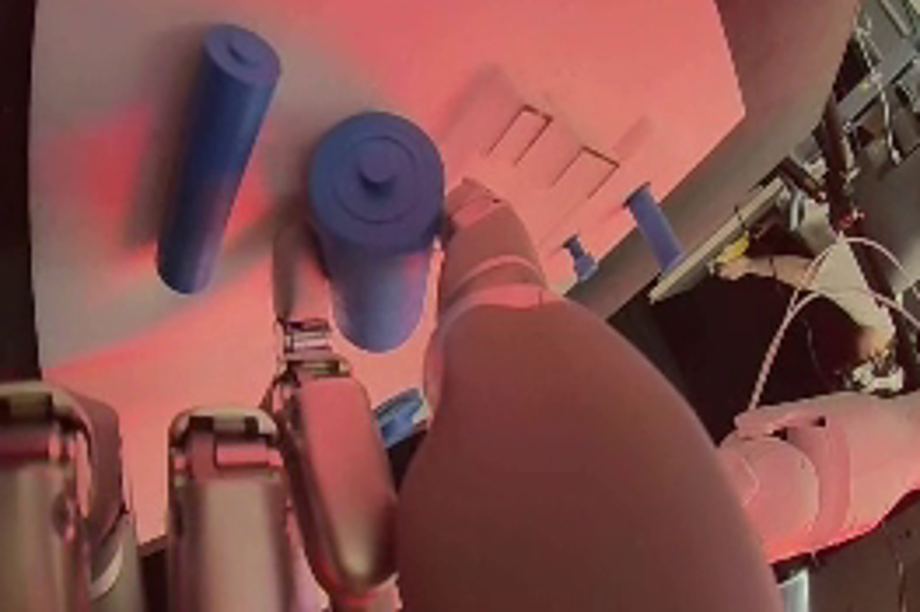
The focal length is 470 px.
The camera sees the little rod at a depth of 77 millimetres.
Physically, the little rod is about 49 millimetres in length.
